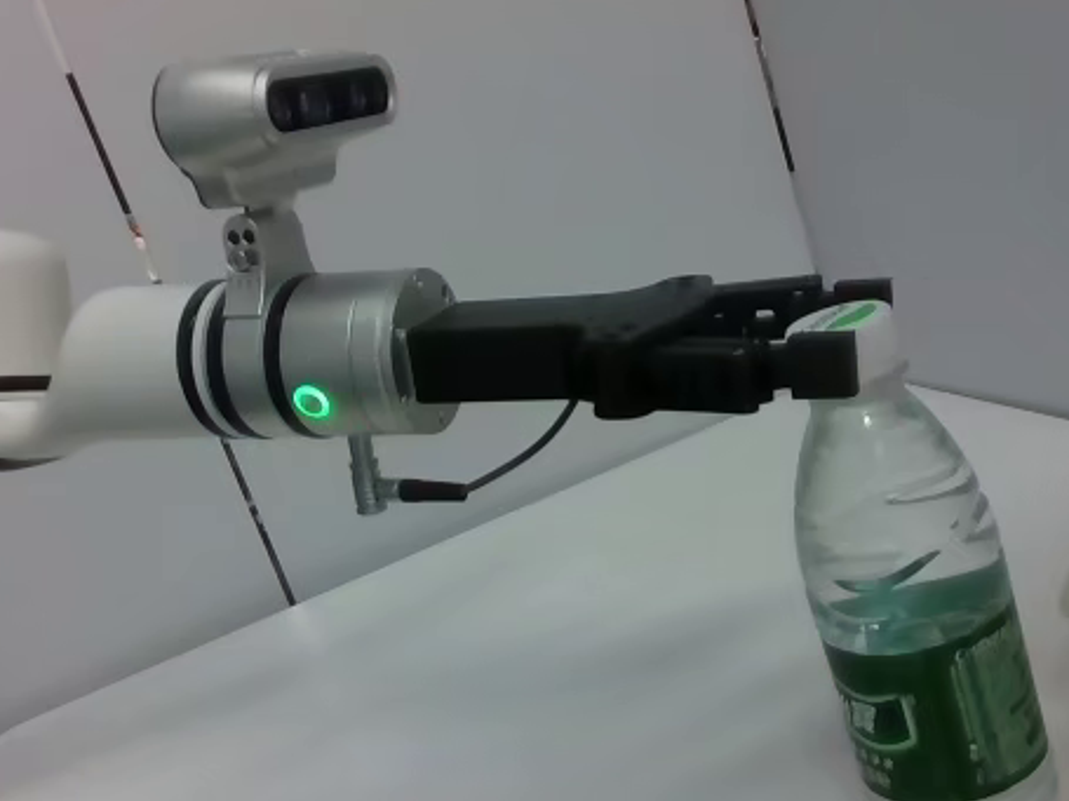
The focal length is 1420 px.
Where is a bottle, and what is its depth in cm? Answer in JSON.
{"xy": [896, 532], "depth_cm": 41.5}
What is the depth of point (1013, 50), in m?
0.707
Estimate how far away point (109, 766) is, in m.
0.747
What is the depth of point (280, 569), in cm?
90.7
